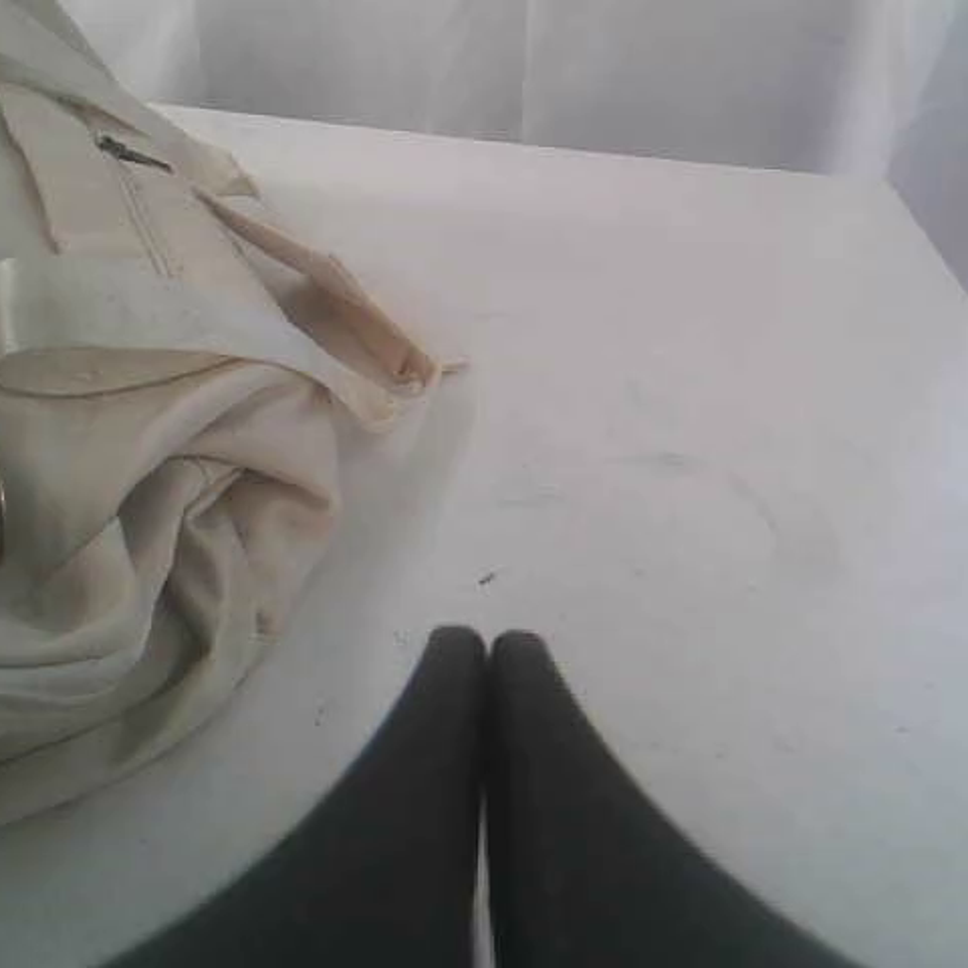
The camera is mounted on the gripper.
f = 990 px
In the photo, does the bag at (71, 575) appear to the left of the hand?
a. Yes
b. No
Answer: a
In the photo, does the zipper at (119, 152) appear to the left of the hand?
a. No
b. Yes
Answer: b
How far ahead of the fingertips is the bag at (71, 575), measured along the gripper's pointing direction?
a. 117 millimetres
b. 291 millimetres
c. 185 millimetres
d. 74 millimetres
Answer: a
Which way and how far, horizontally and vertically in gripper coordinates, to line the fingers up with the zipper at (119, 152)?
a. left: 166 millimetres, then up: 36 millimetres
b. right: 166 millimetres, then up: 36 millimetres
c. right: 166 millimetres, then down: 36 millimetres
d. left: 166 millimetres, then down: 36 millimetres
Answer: a
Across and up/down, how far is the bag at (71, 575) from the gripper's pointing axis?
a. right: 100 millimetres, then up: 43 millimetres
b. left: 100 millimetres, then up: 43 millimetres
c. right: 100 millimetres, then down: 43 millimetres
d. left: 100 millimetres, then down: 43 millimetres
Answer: d
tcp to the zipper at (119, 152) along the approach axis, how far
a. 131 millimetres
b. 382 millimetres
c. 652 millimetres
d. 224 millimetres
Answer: b
